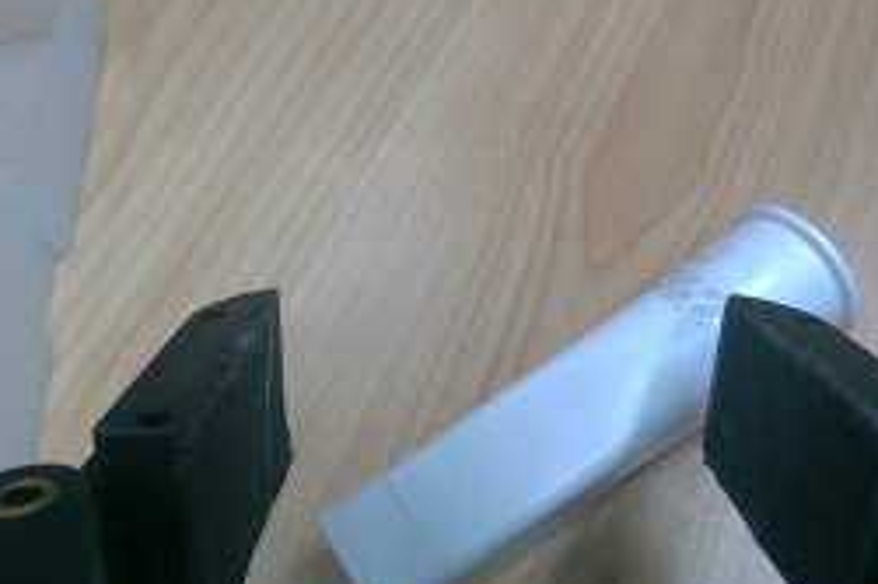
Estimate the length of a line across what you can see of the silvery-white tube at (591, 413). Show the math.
Real size ≈ 8.7 cm
Edges: (353, 580), (832, 245)
Size in the image = √((832 − 353)² + (580 − 245)²) = 585 px
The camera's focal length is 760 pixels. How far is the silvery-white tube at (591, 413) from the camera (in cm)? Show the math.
Distance from the camera = focal length × real size / size in the image = 760 × 8.7 / 585 = 11.3 cm
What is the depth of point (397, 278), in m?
0.15
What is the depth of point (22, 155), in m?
0.18
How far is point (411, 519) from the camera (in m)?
0.11
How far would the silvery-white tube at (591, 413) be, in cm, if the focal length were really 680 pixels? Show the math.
Distance from the camera = focal length × real size / size in the image = 680 × 8.7 / 585 = 10.1 cm
